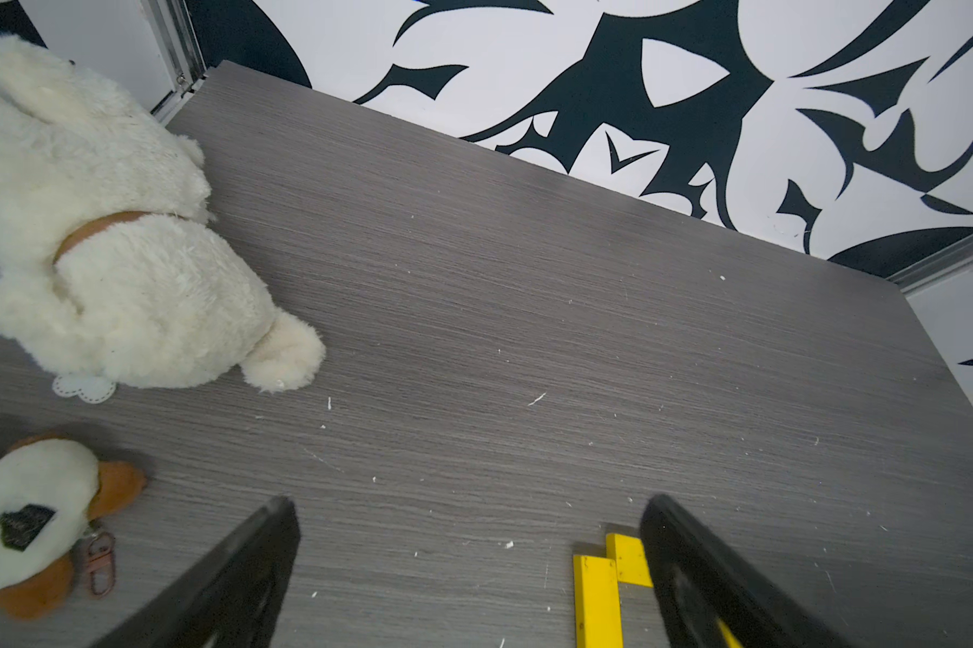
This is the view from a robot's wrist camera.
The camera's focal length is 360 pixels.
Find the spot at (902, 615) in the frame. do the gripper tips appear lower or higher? higher
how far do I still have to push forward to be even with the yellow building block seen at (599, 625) ~7.4cm
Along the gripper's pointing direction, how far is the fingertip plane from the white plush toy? ~12.5cm
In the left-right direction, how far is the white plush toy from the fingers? 18.9cm left
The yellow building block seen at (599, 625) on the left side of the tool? nope
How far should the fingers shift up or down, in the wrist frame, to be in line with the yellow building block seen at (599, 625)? 21.4cm down
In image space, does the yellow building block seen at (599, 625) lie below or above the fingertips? below
